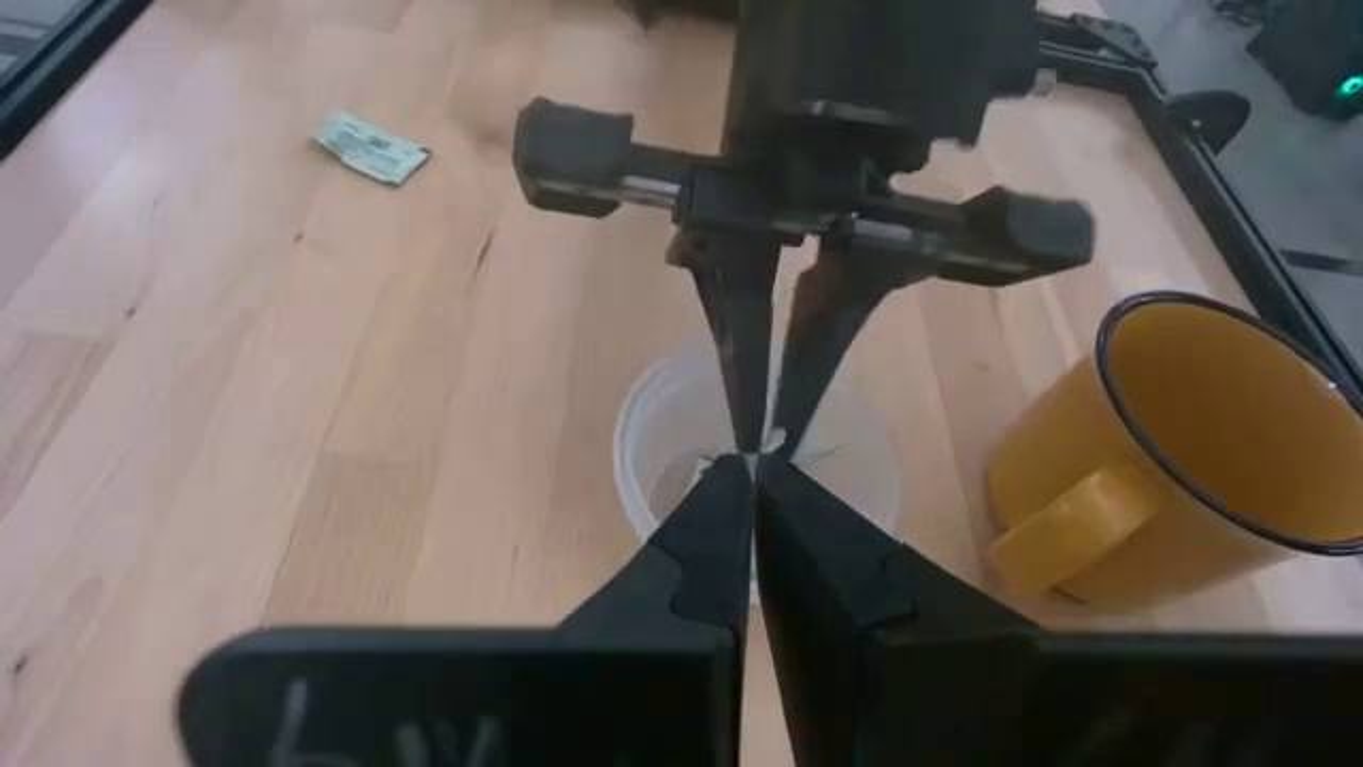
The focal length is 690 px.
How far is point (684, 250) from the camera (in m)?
0.221
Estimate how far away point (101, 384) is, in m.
0.272
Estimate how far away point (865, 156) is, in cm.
20.0
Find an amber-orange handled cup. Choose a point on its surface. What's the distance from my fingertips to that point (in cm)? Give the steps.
Where the fingertips would meet: at (746, 501), depth ≈ 10.9 cm
Amber-orange handled cup: at (1142, 437), depth ≈ 23.6 cm
Ahead = object depth - fingertip depth = 23.6 - 10.9 = 12.7 cm
Right of the fingertips ≈ 14.9 cm
Down from the fingertips ≈ 0.0 cm
Total distance = √(ahead² + right² + down²) = √(12.7² + 14.9² + 0.0²) = 19.6 cm
